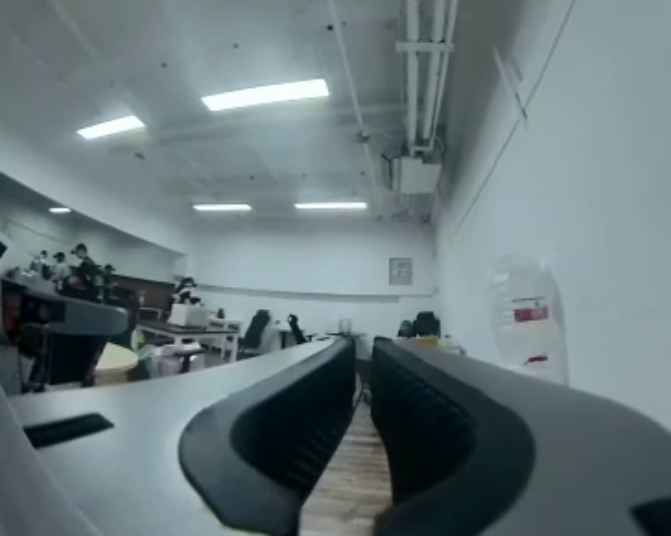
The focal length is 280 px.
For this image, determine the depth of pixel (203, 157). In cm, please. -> Approx. 439.1 cm
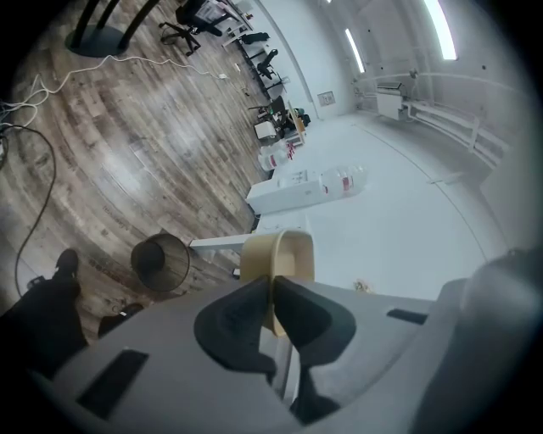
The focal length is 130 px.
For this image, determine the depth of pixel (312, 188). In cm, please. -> Approx. 123.5 cm
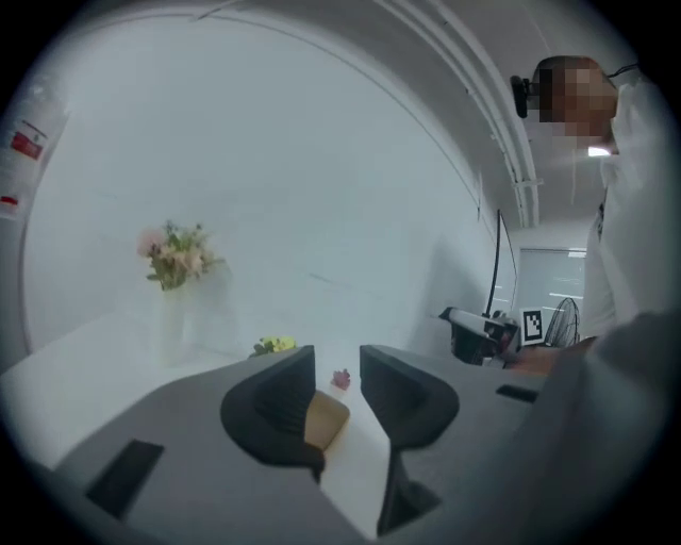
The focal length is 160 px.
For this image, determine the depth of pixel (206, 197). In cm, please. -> Approx. 34.0 cm
